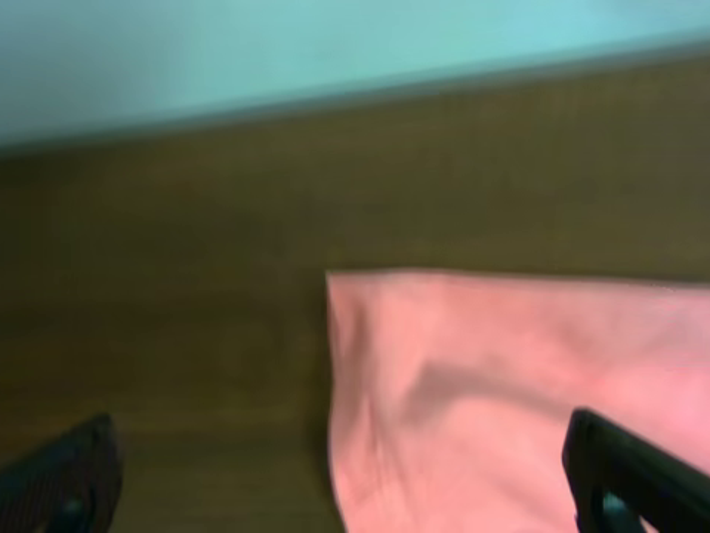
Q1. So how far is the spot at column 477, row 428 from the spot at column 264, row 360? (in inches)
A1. 3.4 inches

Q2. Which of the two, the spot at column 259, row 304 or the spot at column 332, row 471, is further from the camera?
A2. The spot at column 259, row 304

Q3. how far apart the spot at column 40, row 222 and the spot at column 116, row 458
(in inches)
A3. 7.3 inches

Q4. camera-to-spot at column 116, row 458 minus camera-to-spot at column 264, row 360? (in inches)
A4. -4.0 inches

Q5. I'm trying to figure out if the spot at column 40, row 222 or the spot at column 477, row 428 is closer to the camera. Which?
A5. The spot at column 477, row 428

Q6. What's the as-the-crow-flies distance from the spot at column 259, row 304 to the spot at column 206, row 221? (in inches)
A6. 2.0 inches

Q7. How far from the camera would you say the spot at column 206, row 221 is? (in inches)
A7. 8.7 inches

